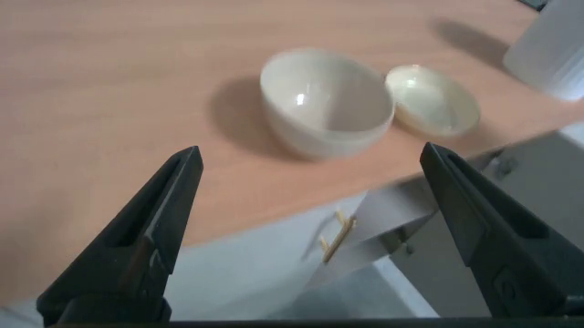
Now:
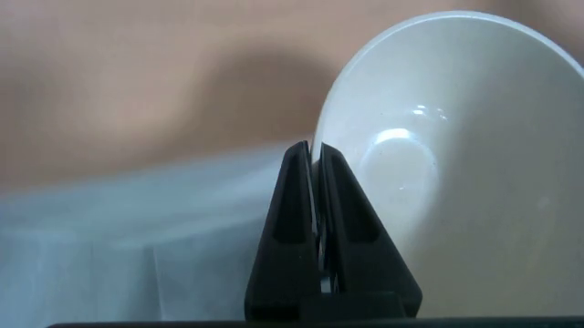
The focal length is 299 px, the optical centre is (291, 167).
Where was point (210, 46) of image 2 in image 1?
[242, 161]
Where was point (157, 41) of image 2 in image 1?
[207, 162]
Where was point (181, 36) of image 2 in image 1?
[222, 158]
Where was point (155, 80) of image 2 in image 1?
[211, 187]
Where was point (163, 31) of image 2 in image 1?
[210, 156]
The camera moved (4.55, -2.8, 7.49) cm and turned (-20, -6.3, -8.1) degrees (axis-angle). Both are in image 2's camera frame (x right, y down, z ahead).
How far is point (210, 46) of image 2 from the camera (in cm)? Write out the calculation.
Match in image 1: (242, 161)
Lens distortion: small
Corrected for the turn = (242, 161) rotated by (20, 6.3, 8.1) degrees = (282, 47)
Shift in x = 282 - 210 = 72 px
Pixels from centre = 282 - 291 = -9 px
Depth = (focal length × move right - pixels from centre × move ahead) / shift = (299 × 4.55 - (-9) × 7.49) / 72 = (1360.45 - (-67.41)) / 72 = 1427.86 / 72 = 19.8 cm
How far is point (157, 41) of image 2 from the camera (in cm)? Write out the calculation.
Match in image 1: (207, 162)
Lens distortion: small
Corrected for the turn = (207, 162) rotated by (20, 6.3, 8.1) degrees = (246, 44)
Shift in x = 246 - 157 = 89 px
Pixels from centre = 246 - 291 = -45 px
Depth = (focal length × move right - pixels from centre × move ahead) / shift = (299 × 4.55 - (-45) × 7.49) / 89 = (1360.45 - (-337.05)) / 89 = 1697.5 / 89 = 19.1 cm
